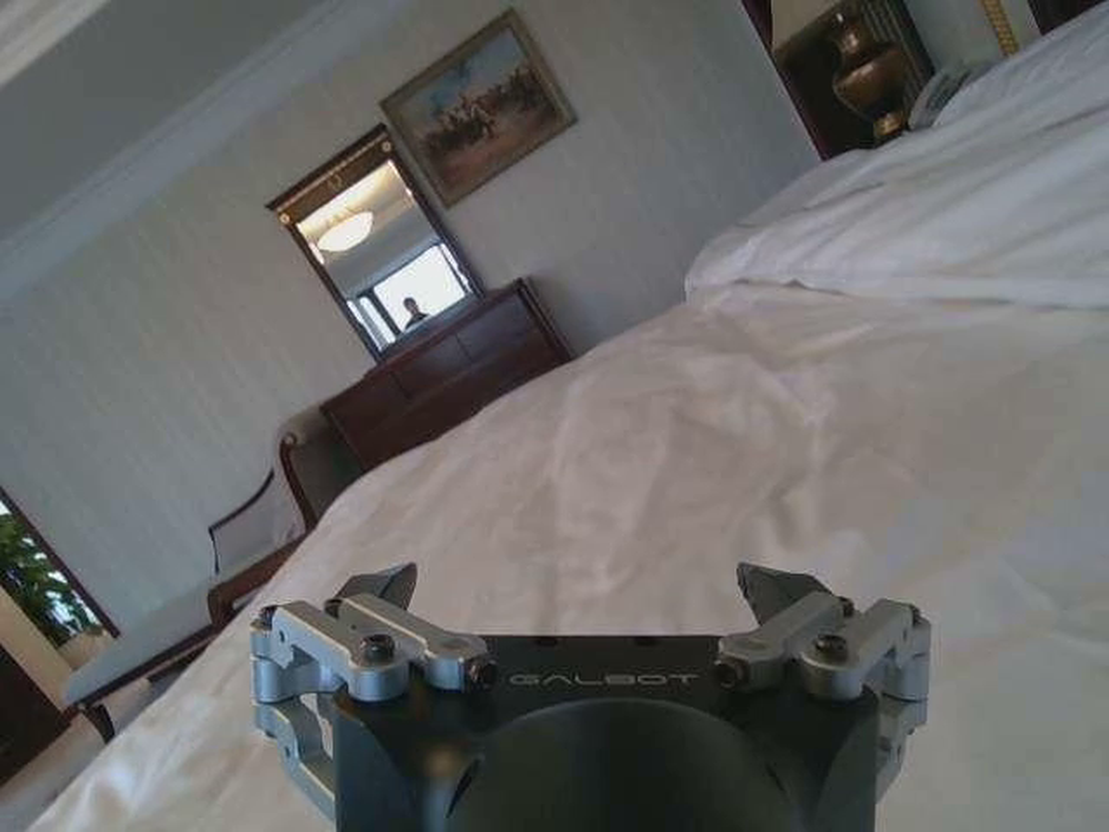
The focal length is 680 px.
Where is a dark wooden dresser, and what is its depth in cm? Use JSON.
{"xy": [498, 342], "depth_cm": 318.0}
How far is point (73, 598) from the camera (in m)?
4.752
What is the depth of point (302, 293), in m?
3.632
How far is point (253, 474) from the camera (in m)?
3.874
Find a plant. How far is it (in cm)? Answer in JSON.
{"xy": [32, 581], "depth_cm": 474.1}
